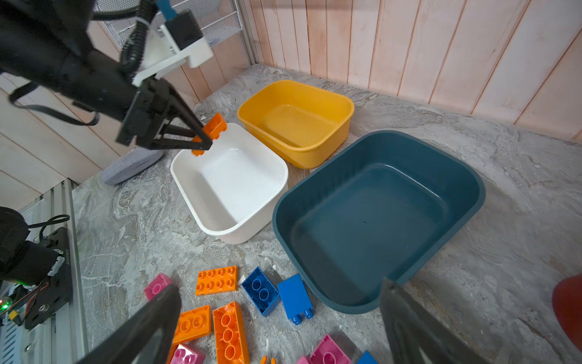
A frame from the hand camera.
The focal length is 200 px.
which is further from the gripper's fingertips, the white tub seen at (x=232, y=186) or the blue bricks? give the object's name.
The white tub
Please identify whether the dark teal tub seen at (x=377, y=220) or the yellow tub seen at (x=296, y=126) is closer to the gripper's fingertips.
The dark teal tub
